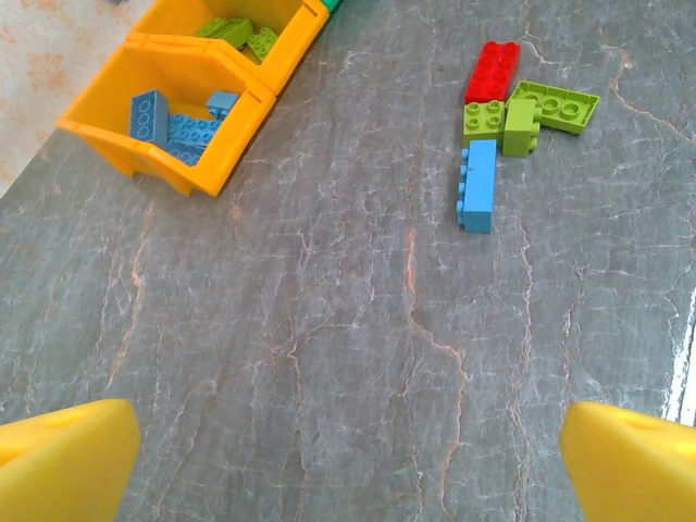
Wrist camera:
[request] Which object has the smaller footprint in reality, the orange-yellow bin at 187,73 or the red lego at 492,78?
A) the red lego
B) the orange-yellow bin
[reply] A)
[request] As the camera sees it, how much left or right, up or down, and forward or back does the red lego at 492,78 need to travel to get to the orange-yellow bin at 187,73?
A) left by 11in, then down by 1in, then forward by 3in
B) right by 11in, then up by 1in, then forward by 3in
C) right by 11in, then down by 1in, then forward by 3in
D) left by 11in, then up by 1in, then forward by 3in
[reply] D)
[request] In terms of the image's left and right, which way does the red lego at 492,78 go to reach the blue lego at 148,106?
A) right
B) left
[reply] B)
